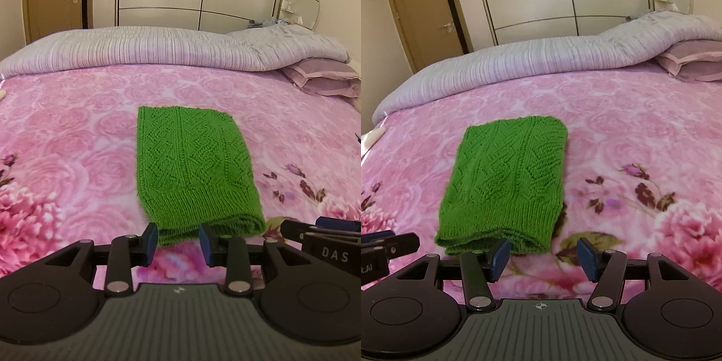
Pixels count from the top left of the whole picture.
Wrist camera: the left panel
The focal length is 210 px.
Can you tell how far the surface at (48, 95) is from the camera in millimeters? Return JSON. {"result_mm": 558}
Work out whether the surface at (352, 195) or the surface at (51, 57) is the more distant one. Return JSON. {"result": "surface at (51, 57)"}
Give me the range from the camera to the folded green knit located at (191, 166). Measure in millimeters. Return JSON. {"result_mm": 291}
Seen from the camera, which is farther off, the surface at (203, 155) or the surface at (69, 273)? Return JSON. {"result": "surface at (203, 155)"}
